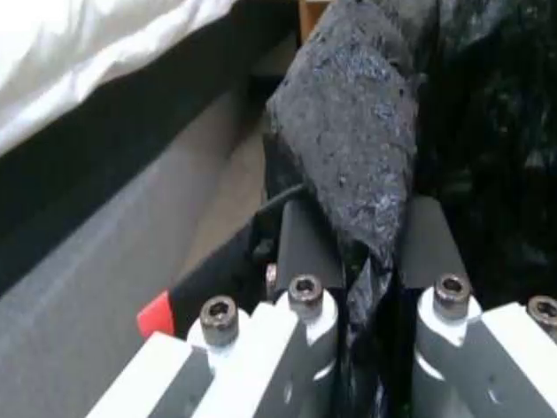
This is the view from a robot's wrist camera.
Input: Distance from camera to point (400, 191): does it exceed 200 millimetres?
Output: No.
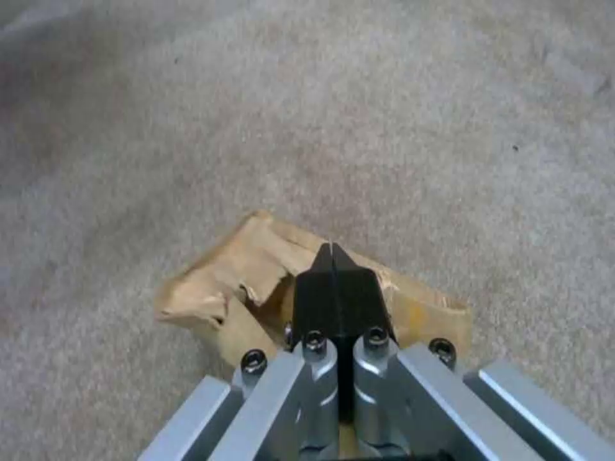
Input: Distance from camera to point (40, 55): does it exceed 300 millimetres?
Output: Yes.
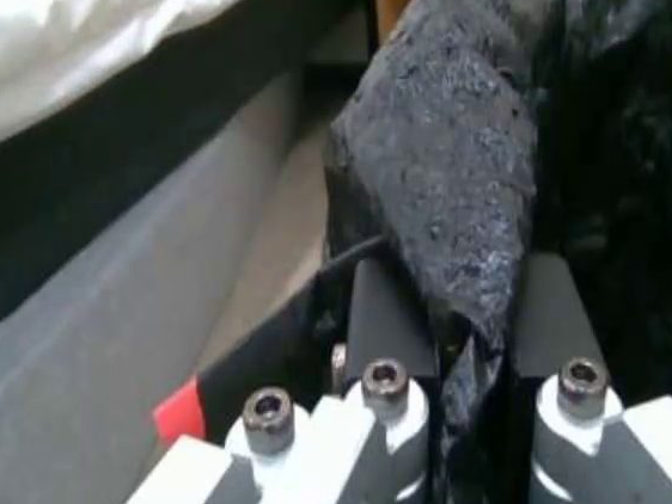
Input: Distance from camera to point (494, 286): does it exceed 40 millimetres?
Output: Yes.
